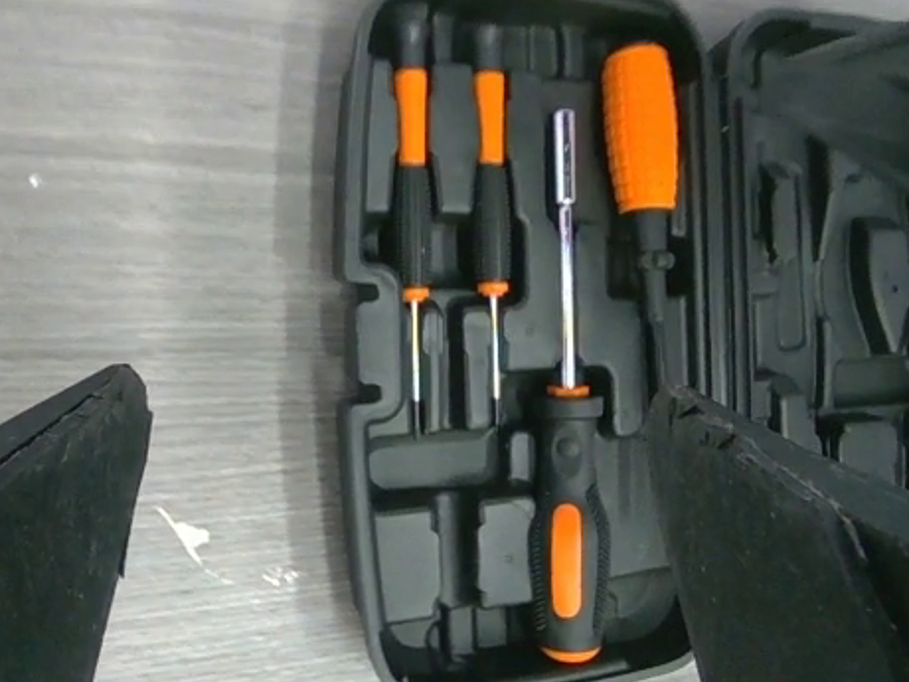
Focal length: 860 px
* **L/R of the tool kit @ (x=607, y=242) w.r.t. gripper:** right
* **fingertip-to-orange-handled screwdriver @ (x=572, y=528) distance (millimetres):** 176
* **the tool kit @ (x=607, y=242) depth from viewpoint (millimetres):** 318
* **lens-to-orange ribbed handle @ (x=643, y=131) distance (millimetres):** 313
* **the silver shaft @ (x=568, y=113) sideways correction (millimetres; count right as positive):** 60
